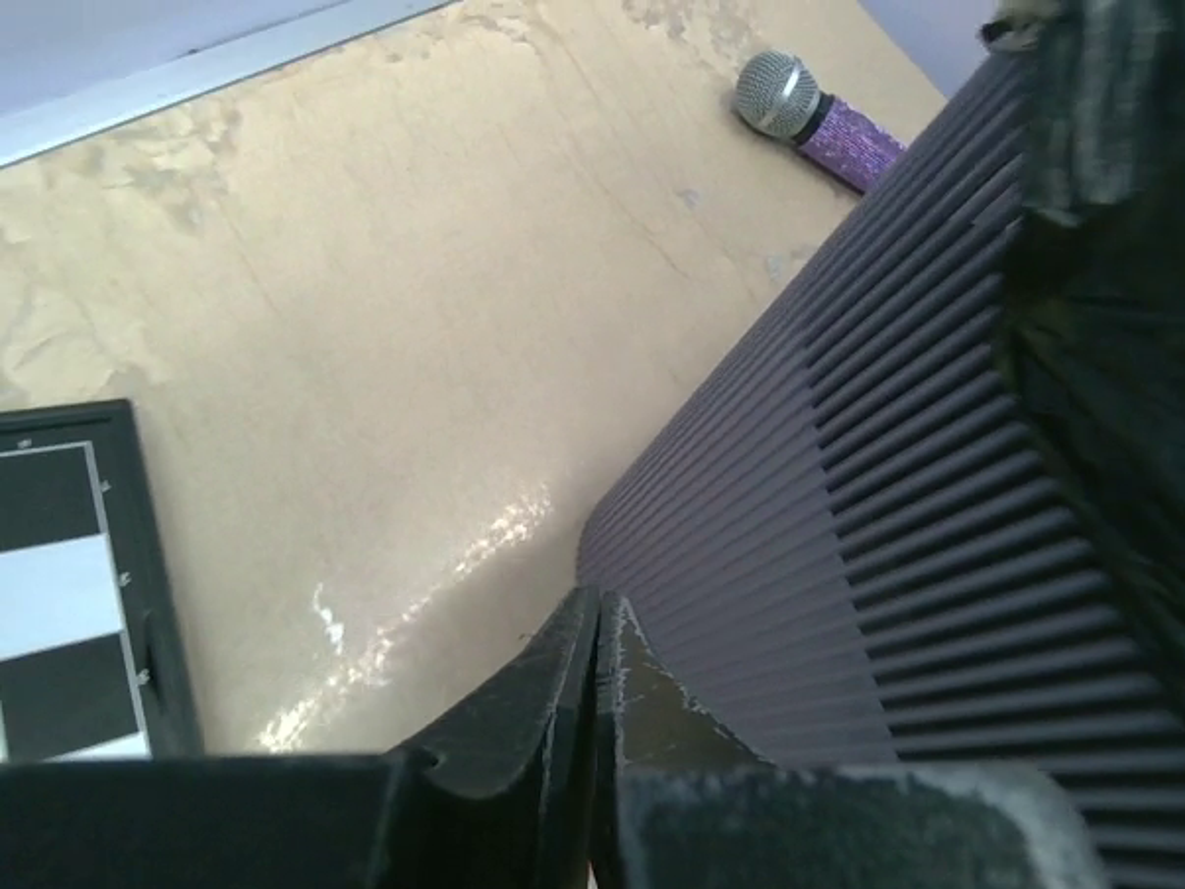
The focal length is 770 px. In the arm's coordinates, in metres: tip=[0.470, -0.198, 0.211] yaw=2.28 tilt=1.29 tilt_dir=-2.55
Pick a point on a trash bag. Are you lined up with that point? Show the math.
Trash bag: at (1128, 323)
Where the gripper would land, going straight down: (431, 721)
Gap right in the image ≈ 0.044 m
Gap up in the image ≈ 0.023 m
Image right, in the arm's axes = (cos(yaw), sin(yaw)) = (cos(2.28), sin(2.28)) = (-0.651, 0.759)
Image up, in the arm's axes = (-sin(yaw), cos(yaw)) = (-0.759, -0.651)
Move = gap right × image right + gap up × image up = 0.044 × (-0.651, 0.759) + 0.023 × (-0.759, -0.651) = (-0.046, 0.018) m
Target = tip + move = (0.470, -0.198) + (-0.046, 0.018) = (0.424, -0.180) m
Distance to move = √((-0.046)² + 0.018²) = 0.049 m
Lined up (within 0.02 m)? 0.049 ≥ 0.02, so no
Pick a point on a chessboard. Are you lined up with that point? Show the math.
Chessboard: at (93, 673)
Where the gripper would land, going straight down: (431, 721)
Gap right in the image ≈ -0.116 m
Gap up in the image ≈ 0.007 m
Image right, in the arm's axes = (cos(yaw), sin(yaw)) = (cos(2.28), sin(2.28)) = (-0.651, 0.759)
Image up, in the arm's axes = (-sin(yaw), cos(yaw)) = (-0.759, -0.651)
Move = gap right × image right + gap up × image up = -0.116 × (-0.651, 0.759) + 0.007 × (-0.759, -0.651) = (0.070, -0.093) m
Target = tip + move = (0.470, -0.198) + (0.070, -0.093) = (0.540, -0.291) m
Distance to move = √(0.070² + (-0.093)²) = 0.116 m
Lined up (within 0.02 m)? 0.116 ≥ 0.02, so no
